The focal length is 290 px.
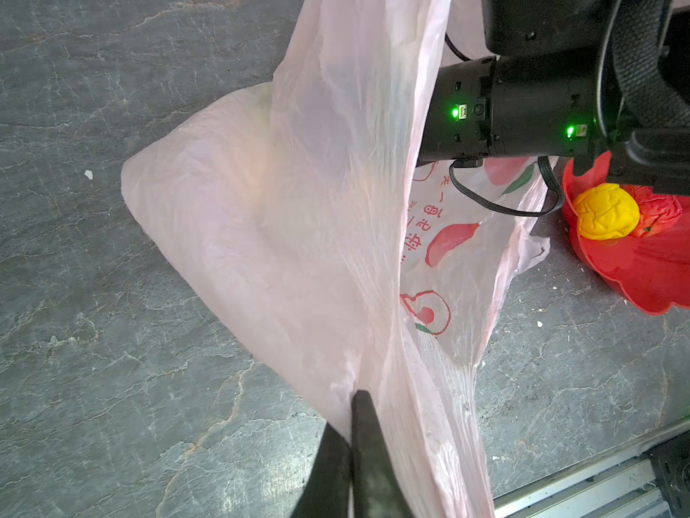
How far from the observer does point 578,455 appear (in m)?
0.348

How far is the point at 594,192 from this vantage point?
38.4cm

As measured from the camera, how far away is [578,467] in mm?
345

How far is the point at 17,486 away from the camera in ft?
0.801

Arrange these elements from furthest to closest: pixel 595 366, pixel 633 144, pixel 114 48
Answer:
pixel 595 366 → pixel 114 48 → pixel 633 144

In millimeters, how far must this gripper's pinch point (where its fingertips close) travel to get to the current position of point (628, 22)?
172

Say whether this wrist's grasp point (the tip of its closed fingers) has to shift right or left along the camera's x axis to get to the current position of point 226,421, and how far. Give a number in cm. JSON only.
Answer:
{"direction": "left", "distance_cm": 11.2}

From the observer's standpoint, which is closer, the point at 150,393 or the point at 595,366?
the point at 150,393

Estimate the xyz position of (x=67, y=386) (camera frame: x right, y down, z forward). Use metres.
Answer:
(-0.238, 0.102, 0.261)

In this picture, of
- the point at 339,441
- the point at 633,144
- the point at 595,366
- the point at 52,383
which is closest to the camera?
the point at 339,441

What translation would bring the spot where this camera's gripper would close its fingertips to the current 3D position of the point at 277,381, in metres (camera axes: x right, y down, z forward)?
(-0.069, 0.066, 0.199)

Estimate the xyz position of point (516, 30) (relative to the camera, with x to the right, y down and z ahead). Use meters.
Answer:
(0.077, -0.096, 0.123)

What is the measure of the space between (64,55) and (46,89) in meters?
0.043

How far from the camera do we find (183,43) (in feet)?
1.121

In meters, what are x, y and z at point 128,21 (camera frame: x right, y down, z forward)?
(-0.253, -0.259, 0.334)

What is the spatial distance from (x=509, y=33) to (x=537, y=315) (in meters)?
0.345

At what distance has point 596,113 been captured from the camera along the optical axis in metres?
0.125

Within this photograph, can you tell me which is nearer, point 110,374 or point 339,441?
point 339,441

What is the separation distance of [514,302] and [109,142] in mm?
498

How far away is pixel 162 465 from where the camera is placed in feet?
0.869

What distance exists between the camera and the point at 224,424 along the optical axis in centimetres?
27.9

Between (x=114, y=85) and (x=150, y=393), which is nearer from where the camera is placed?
(x=150, y=393)

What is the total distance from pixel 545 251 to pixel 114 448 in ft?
1.684

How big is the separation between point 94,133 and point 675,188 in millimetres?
455

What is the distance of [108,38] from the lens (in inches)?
12.80

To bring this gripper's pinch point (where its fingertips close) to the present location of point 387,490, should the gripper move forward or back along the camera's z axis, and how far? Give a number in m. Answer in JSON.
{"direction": "back", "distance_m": 0.038}

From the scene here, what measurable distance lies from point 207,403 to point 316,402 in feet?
0.770
